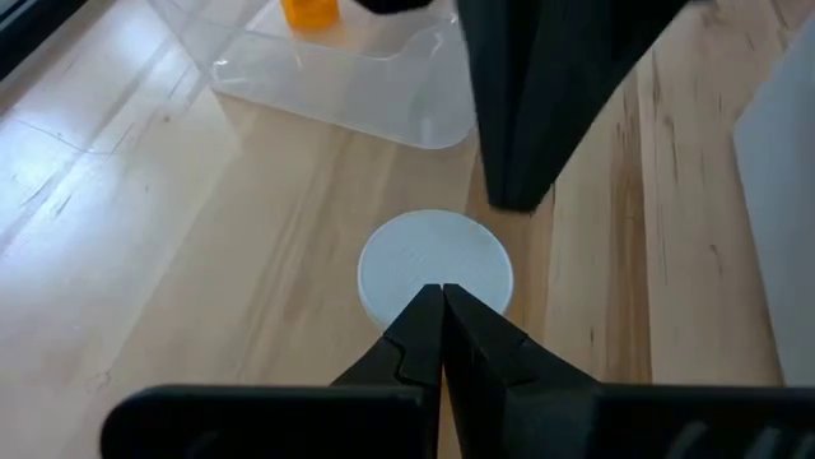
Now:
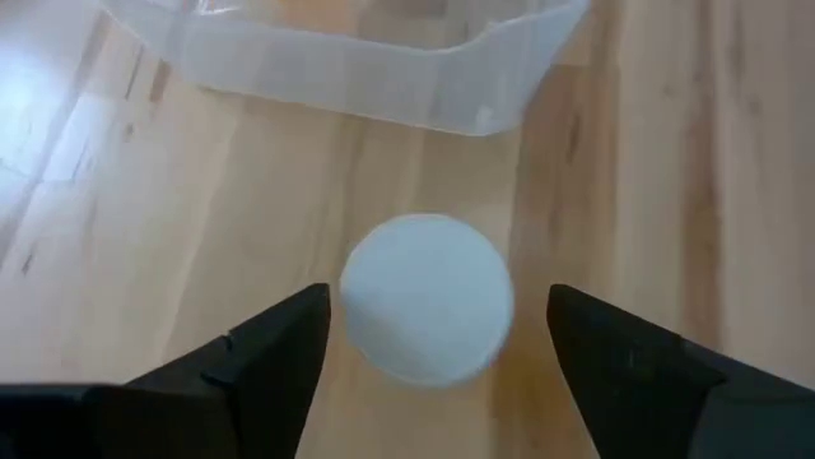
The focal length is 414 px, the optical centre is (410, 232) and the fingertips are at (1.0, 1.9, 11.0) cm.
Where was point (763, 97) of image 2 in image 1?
[675, 117]
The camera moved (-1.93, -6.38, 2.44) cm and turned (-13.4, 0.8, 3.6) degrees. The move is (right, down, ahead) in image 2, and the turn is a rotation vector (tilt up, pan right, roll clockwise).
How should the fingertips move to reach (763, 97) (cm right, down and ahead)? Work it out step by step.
Match in image 1: (675, 117)
Lens distortion: small
Without the rotation = (675, 117) rotated by (13.4, -0.8, -3.6) degrees = (683, -14)
Shift in y = -14 − 97 = -111 px
Pixels from centre = -14 − 232 = -246 px
Depth = (focal length × move down − pixels from centre × move ahead) ÷ shift = (414 × (-6.38) − (-246) × 2.44) ÷ (-111) = (-2641.32 − (-600.24)) ÷ (-111) = -2041.08 ÷ (-111) = 18.4 cm
Right of the camera ≈ 16.0 cm
Down from the camera ≈ -6.1 cm
From the fingertips = (right, down, depth) − fingertips = (16.0, -6.1, 18.4) − (1.0, 1.9, 11.0) = (15.0, -8.0, 7.4) cm
If I closed now, would that point be between the fingertips? no
